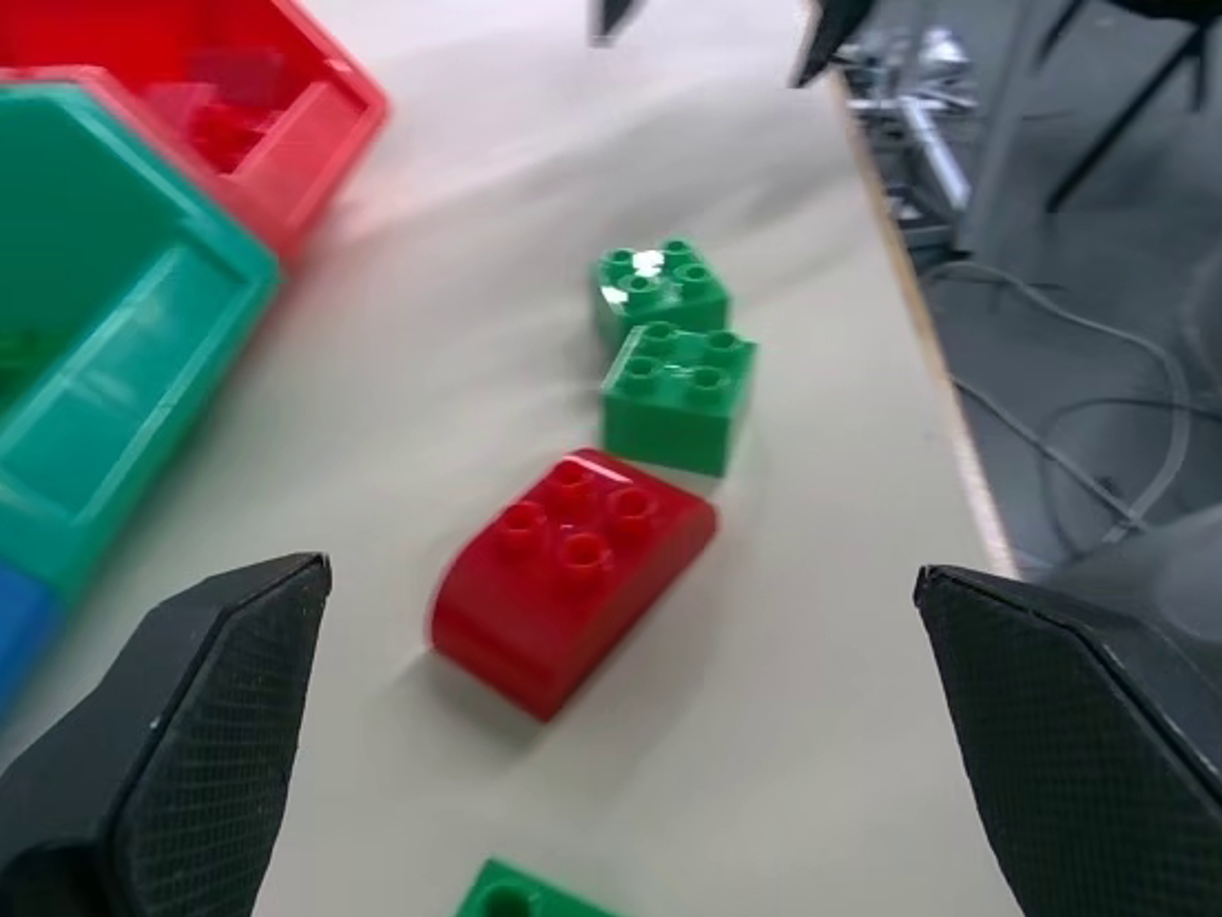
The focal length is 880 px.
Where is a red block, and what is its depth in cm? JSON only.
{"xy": [565, 570], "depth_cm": 16.6}
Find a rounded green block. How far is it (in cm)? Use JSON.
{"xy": [9, 444], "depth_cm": 16.7}
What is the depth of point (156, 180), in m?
0.223
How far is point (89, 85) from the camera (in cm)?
22.3
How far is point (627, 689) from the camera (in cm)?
17.5
